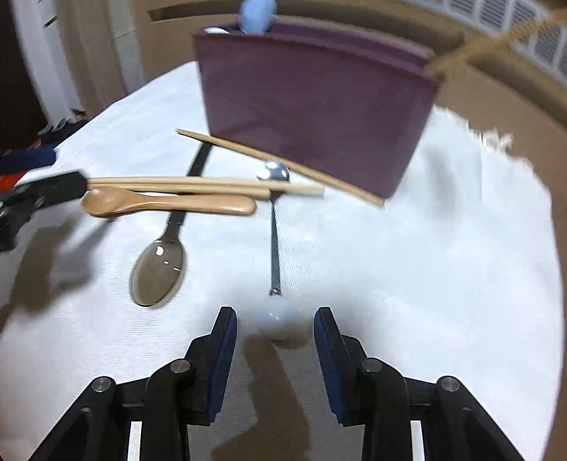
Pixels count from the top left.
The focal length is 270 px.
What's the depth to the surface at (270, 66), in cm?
15.7 cm, roughly.
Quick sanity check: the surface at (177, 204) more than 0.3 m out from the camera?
no
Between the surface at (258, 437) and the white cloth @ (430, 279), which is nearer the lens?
The surface at (258, 437) is closer.
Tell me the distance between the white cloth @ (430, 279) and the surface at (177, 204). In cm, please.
Close to 17.8 cm.
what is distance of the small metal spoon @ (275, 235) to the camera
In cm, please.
It's about 17.4 cm away.
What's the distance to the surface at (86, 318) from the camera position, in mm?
I'd say 132 mm.
